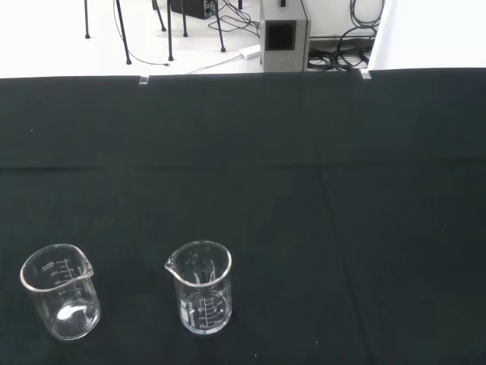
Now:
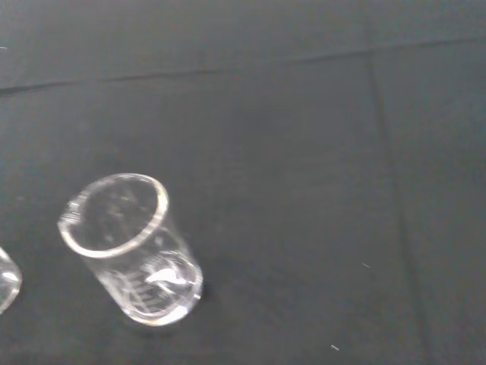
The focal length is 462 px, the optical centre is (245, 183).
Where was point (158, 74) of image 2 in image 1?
[176, 164]
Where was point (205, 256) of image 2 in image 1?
[231, 293]
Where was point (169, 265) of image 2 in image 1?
[224, 295]
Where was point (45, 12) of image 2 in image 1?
[69, 100]
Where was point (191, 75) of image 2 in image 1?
[201, 168]
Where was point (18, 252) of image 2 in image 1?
[98, 287]
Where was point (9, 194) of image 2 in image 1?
[79, 245]
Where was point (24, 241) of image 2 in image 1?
[100, 279]
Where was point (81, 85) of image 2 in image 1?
[116, 166]
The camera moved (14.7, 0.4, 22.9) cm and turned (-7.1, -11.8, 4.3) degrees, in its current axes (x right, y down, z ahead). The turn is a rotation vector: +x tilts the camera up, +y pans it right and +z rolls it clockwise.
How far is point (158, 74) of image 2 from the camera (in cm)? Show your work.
In image 1: (176, 164)
Lens distortion: small
Corrected for the turn = (176, 164) rotated by (7.1, 11.8, -4.3) degrees = (268, 108)
Disparity in x = 268 - 158 = 110 px
Pixels from centre = 268 - 245 = 23 px
Depth = (focal length × move right - pixels from centre × move ahead) / disparity = (462 × 14.7 - 23 × 22.9) / 110 = (6791.4 - 526.7) / 110 = 6264.7 / 110 = 57.0 cm
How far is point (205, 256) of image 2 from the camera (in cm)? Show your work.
In image 1: (231, 293)
Lens distortion: small
Corrected for the turn = (231, 293) rotated by (7.1, 11.8, -4.3) degrees = (332, 232)
Disparity in x = 332 - 205 = 127 px
Pixels from centre = 332 - 245 = 87 px
Depth = (focal length × move right - pixels from centre × move ahead) / disparity = (462 × 14.7 - 87 × 22.9) / 127 = (6791.4 - 1992.3) / 127 = 4799.1 / 127 = 37.8 cm
